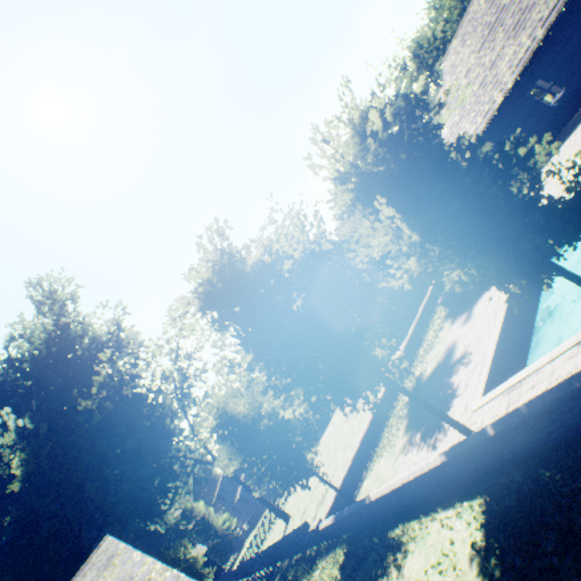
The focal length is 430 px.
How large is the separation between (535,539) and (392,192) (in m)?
6.04

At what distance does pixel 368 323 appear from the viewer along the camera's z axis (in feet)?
36.1

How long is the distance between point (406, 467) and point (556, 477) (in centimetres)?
845

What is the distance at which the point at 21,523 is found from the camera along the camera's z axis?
2604 centimetres

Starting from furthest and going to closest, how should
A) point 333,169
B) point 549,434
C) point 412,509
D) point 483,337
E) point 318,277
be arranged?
1. point 483,337
2. point 412,509
3. point 318,277
4. point 549,434
5. point 333,169

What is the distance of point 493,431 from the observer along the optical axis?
877cm

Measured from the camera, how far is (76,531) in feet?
101

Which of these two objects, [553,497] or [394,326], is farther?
[394,326]

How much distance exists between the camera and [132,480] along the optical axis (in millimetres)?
31865

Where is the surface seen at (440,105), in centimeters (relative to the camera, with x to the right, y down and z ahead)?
(230, -286, 631)

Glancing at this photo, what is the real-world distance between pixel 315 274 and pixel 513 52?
62.8 ft

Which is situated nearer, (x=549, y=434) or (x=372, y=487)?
(x=549, y=434)

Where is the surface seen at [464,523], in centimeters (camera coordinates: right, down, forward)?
(373, 491, 970)

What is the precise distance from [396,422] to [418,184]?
16.3 m

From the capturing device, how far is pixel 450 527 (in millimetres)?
10065

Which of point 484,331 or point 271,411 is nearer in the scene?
point 484,331

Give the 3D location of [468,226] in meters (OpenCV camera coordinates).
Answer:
(2.45, -0.91, 5.84)

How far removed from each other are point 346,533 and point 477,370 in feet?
29.0

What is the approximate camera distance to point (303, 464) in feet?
61.0

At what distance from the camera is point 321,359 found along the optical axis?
1067 cm

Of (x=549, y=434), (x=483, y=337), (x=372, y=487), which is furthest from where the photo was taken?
(x=372, y=487)

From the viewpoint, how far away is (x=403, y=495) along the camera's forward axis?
42.1 ft

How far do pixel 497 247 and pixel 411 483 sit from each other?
842 cm
